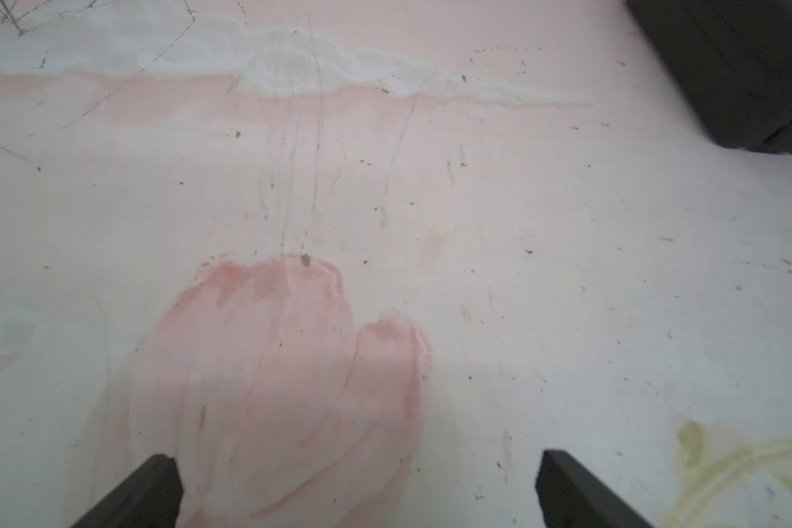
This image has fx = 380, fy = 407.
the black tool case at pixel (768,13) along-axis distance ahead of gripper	7.3in
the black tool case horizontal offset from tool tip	right: 9.0in
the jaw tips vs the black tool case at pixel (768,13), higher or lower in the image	lower
